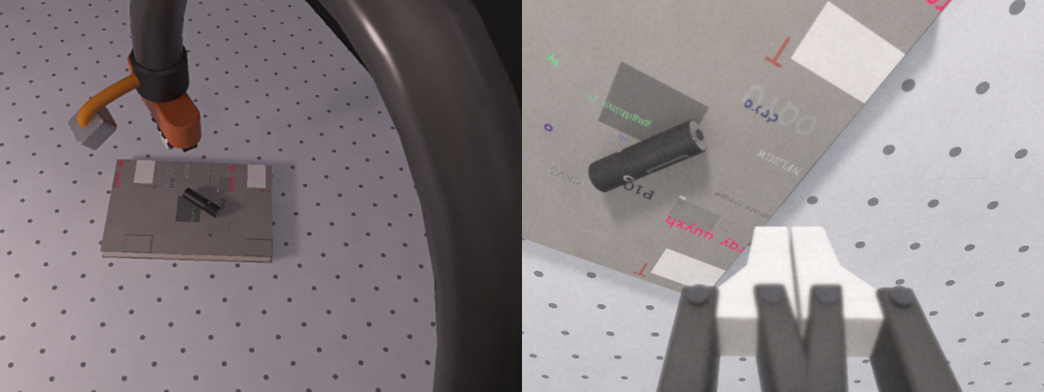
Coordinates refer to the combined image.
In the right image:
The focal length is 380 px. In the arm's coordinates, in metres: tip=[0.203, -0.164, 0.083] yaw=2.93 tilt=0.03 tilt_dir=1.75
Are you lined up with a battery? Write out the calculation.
Battery: at (647, 156)
Going straight down, the gripper lands at: (773, 122)
Error right in the image ≈ -0.051 m
Error up in the image ≈ -0.009 m
Image right, in the arm's axes = (cos(yaw), sin(yaw)) = (cos(2.93), sin(2.93)) = (-0.978, 0.210)
Image up, in the arm's axes = (-sin(yaw), cos(yaw)) = (-0.210, -0.978)
Move = error right · image right + error up · image up = -0.051 · (-0.978, 0.210) + (-0.009) · (-0.210, -0.978) = (0.052, -0.002) m
Goal = tip + move = (0.203, -0.164) + (0.052, -0.002) = (0.255, -0.166) m
Length of the move = √(0.052² + (-0.002)²) = 0.052 m
Lined up (within 0.02 m)? 0.052 ≥ 0.02, so no
